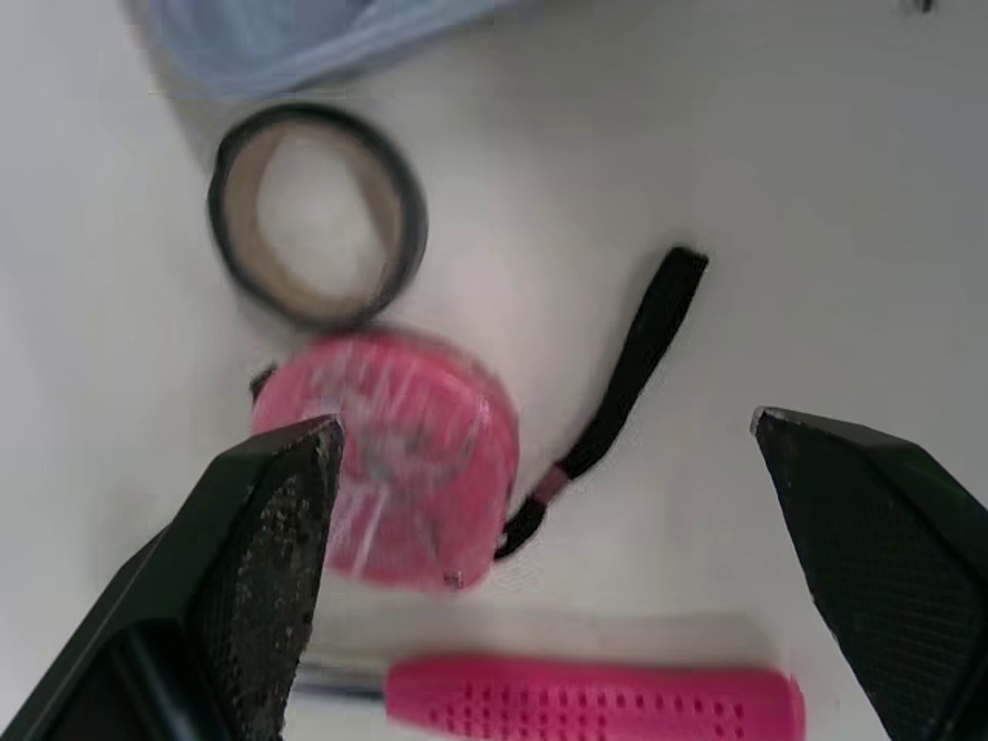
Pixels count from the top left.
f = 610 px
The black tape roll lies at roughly 4 inches from the camera.
